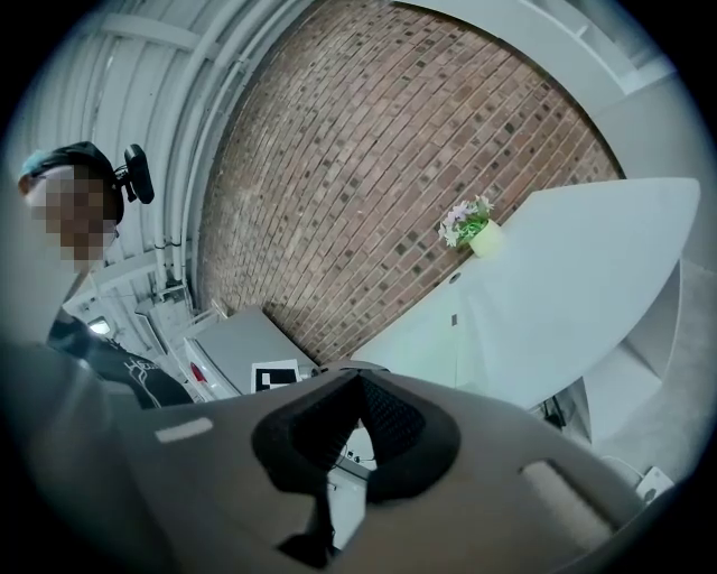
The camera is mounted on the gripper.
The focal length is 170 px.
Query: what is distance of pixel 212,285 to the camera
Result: approximately 1478 mm
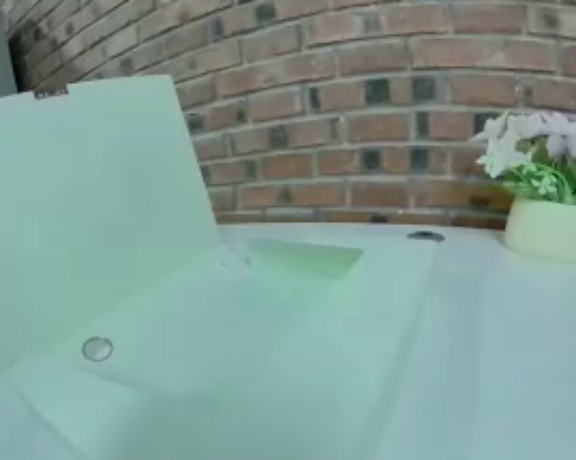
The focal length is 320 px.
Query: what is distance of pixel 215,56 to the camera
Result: approximately 642 mm
